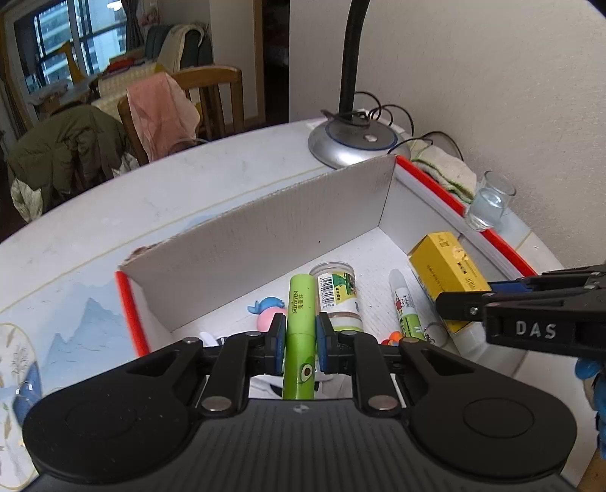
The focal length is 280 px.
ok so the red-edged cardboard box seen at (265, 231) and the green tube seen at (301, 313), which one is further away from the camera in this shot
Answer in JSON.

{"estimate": "red-edged cardboard box"}

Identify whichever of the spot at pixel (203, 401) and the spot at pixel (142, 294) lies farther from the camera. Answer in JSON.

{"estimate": "spot at pixel (142, 294)"}

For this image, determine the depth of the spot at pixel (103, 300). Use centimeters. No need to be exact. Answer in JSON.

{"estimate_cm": 28}

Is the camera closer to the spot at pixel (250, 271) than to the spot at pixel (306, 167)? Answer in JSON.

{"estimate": true}

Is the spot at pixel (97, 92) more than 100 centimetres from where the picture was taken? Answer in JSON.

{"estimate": true}

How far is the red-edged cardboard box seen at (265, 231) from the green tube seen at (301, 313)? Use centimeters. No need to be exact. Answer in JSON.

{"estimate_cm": 11}

